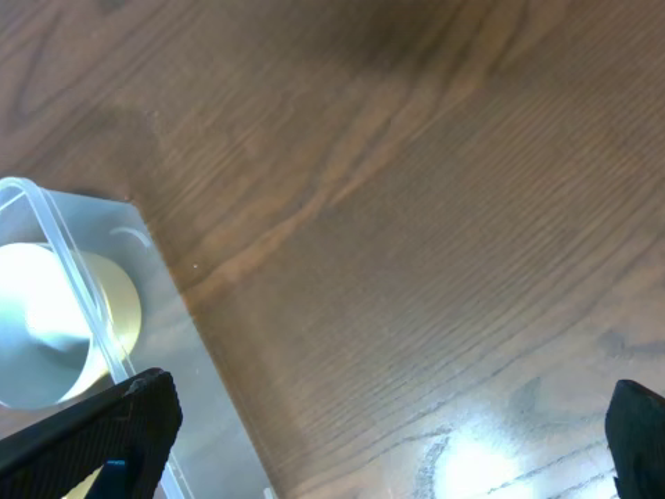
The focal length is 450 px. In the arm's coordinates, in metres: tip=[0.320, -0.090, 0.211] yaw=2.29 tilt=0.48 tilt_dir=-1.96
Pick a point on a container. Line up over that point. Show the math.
Container: at (17, 212)
Spot straight below the gripper: (459, 297)
Offset right in the image ≈ -0.293 m
Offset up in the image ≈ 0.056 m
Image right, in the arm's axes = (cos(yaw), sin(yaw)) = (cos(2.29), sin(2.29)) = (-0.659, 0.752)
Image up, in the arm's axes = (-sin(yaw), cos(yaw)) = (-0.752, -0.659)
Move = offset right × image right + offset up × image up = -0.293 × (-0.659, 0.752) + 0.056 × (-0.752, -0.659) = (0.151, -0.257) m
New position = tip + move = (0.320, -0.090) + (0.151, -0.257) = (0.471, -0.347) m
Length of the move = √(0.151² + (-0.257)²) = 0.298 m
Lined up already (within 0.02 m)? 0.298 ≥ 0.02, so no
